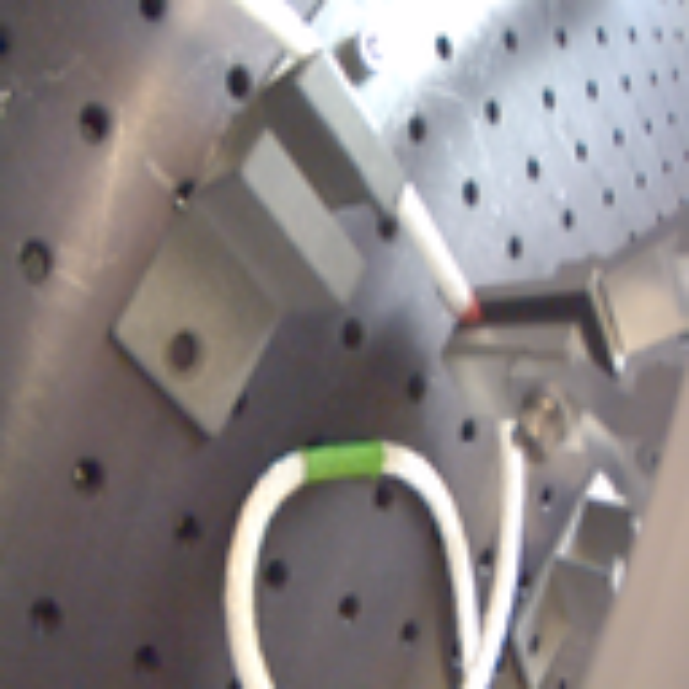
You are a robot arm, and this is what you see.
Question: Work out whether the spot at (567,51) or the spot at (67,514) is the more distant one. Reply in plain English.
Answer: The spot at (567,51), by depth.

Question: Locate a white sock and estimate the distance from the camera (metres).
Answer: I don't see a white sock.

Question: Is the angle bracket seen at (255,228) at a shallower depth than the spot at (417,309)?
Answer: Yes

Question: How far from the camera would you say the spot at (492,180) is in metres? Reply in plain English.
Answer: The depth is 0.173m.

